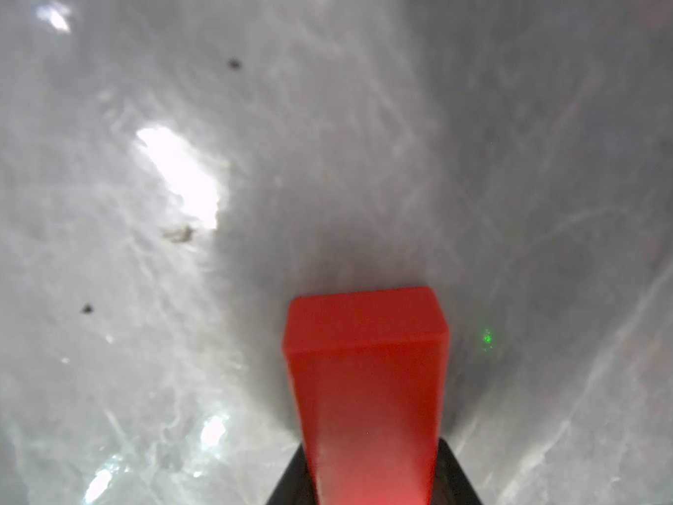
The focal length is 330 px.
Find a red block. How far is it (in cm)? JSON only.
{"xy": [366, 342], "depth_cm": 6.2}
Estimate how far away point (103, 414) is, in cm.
7.9
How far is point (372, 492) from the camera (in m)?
0.083
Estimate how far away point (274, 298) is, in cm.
6.9
